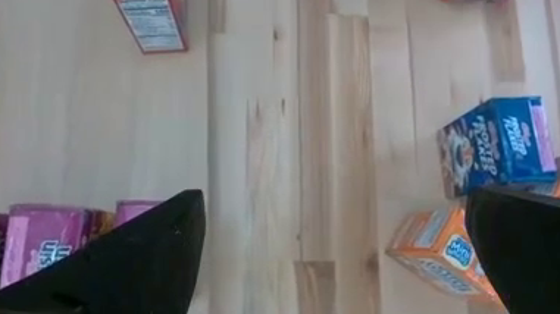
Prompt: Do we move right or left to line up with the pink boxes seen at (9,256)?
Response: left

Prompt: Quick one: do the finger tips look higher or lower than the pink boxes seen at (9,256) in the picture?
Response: higher

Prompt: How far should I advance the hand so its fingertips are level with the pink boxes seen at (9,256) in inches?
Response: 5.6 inches

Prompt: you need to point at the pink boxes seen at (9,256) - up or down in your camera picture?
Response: down

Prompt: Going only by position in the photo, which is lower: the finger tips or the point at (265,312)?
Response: the point at (265,312)

